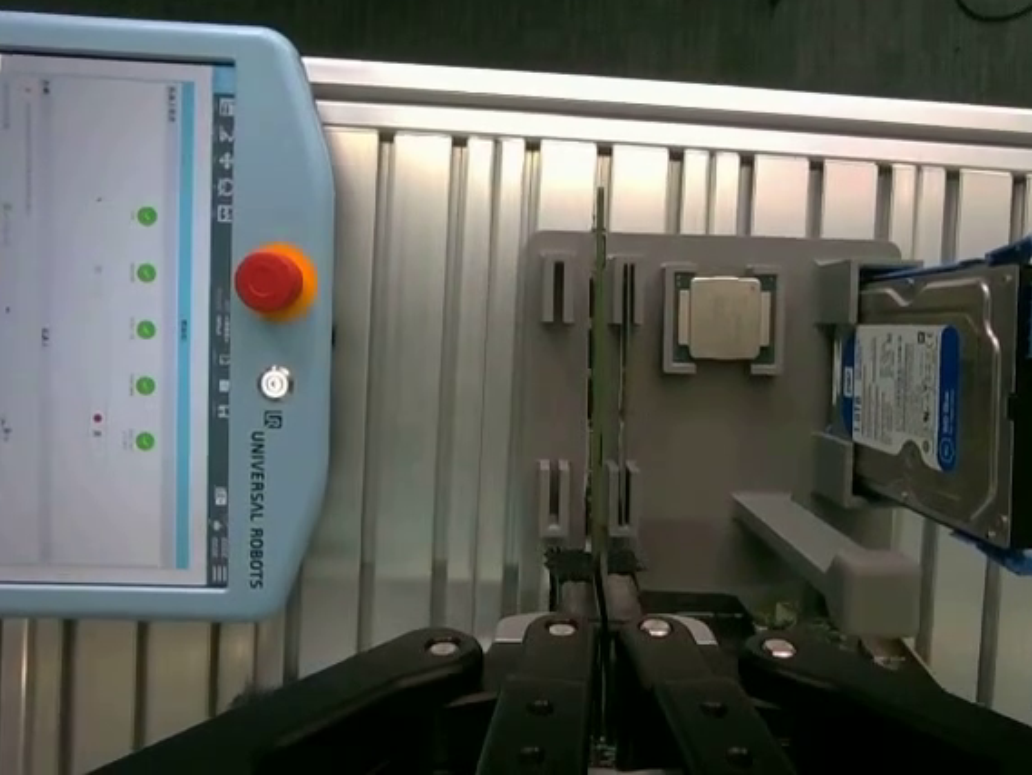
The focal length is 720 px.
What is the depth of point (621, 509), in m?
0.368
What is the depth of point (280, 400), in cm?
35.2
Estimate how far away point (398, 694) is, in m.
0.089
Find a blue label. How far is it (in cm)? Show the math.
Pixel: (949, 343)
Opposite edges: (946, 469), (950, 327)
Apparent size = sqrt((950 - 946)^2 + (469 - 327)^2) = 142 px
Real size: about 5.6 cm
Depth = focal length * real size / apparent size = 720 * 5.6 / 142 = 28.4 cm
